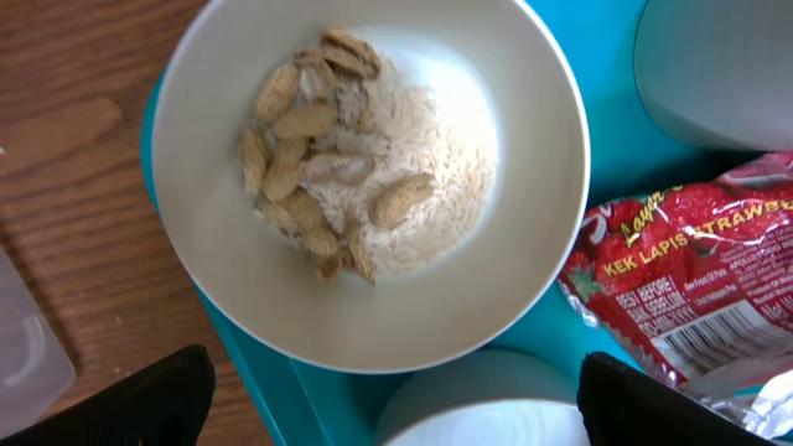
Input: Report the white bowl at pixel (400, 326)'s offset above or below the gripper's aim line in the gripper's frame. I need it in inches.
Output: down by 0.9
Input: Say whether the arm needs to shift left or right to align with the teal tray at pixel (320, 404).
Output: left
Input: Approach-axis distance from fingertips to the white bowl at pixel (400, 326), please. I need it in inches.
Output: 1.6
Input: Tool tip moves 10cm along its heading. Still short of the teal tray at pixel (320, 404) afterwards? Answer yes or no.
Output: no
